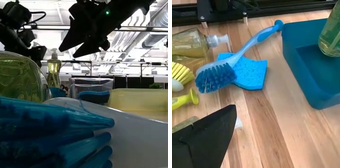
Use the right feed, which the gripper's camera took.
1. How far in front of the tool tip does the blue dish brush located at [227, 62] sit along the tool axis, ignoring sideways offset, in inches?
6.9
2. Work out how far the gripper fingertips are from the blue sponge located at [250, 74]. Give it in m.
0.197
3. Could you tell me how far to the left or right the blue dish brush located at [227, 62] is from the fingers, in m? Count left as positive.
+0.104
